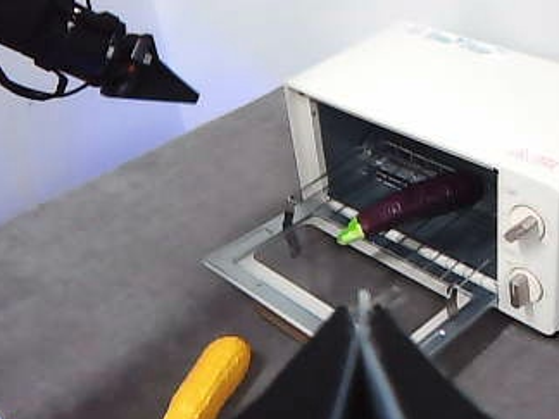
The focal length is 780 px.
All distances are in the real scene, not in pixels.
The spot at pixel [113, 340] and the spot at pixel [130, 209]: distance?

24.1 cm

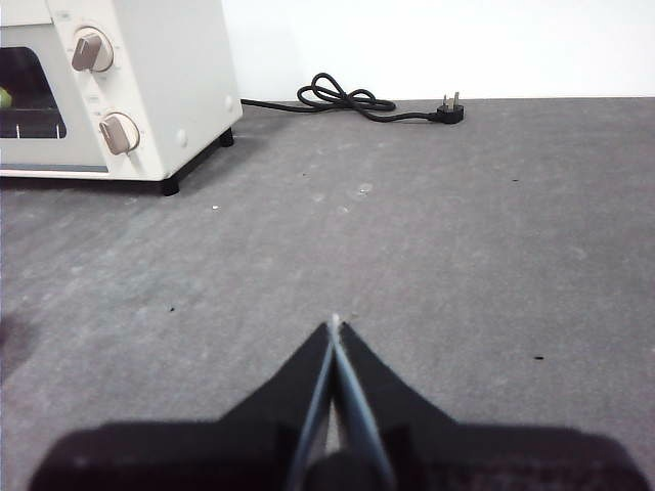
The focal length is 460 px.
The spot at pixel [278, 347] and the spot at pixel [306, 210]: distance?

18.2 cm

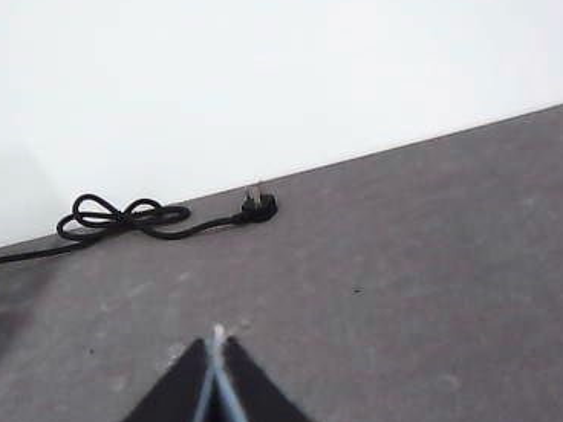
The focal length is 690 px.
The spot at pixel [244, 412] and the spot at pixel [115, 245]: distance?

67.2 cm

